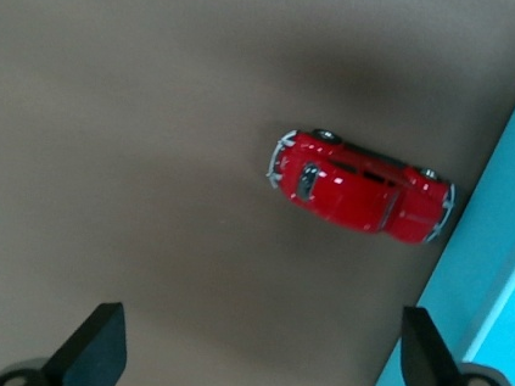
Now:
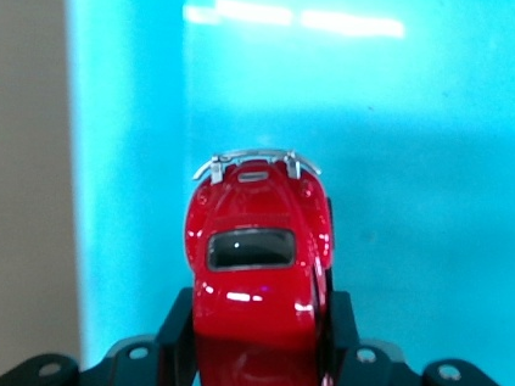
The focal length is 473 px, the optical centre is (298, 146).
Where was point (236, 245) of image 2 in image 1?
moved
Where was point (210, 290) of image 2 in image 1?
moved
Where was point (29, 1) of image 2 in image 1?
[395, 16]
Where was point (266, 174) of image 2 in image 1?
moved
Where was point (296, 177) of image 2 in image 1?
moved
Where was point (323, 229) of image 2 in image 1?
moved
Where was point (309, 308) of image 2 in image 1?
moved
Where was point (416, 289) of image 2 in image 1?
out of view
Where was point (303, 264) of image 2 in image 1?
moved
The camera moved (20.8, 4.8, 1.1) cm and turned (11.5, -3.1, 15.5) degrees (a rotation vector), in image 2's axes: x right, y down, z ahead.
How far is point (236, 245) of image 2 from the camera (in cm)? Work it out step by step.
Match in image 1: it moved, so can't triangulate
Depth ≈ 12.9 cm
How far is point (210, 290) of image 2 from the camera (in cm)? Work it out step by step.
Match in image 1: it moved, so can't triangulate
Depth ≈ 12.6 cm
